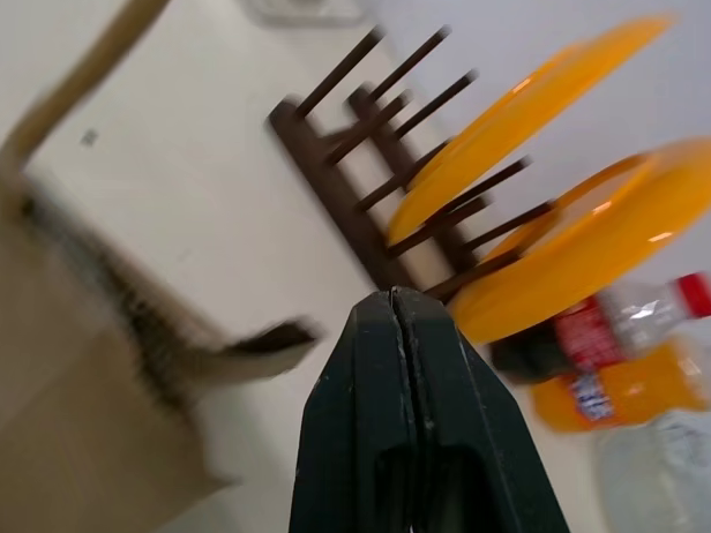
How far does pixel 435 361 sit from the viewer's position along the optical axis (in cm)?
6.8

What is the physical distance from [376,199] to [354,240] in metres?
0.031

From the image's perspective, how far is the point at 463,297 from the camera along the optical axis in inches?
10.93

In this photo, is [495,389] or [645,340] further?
[645,340]

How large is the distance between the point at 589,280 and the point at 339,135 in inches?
8.78

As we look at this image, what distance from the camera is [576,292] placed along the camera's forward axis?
21.6 centimetres

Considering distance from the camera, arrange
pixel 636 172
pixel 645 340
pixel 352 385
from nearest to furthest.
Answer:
pixel 352 385
pixel 636 172
pixel 645 340

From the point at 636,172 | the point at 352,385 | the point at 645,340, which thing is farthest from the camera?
the point at 645,340

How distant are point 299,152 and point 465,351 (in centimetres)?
25.3

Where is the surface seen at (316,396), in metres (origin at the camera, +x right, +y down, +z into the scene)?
(-0.006, 0.020, 0.069)

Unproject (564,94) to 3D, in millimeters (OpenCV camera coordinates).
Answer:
(92, -76, 200)

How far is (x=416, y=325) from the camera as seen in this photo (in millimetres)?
75

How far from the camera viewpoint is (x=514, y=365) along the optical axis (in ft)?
1.185

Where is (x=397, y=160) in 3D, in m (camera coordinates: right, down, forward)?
(0.037, -0.092, 0.394)

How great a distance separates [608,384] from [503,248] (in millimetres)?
144

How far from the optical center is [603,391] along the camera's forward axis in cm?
34.7

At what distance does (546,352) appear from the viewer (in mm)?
342

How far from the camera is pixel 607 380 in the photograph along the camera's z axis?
343mm

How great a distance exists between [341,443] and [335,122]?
348 mm

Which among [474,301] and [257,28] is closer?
[474,301]

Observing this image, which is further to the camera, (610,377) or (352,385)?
(610,377)

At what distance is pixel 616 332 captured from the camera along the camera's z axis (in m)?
0.314
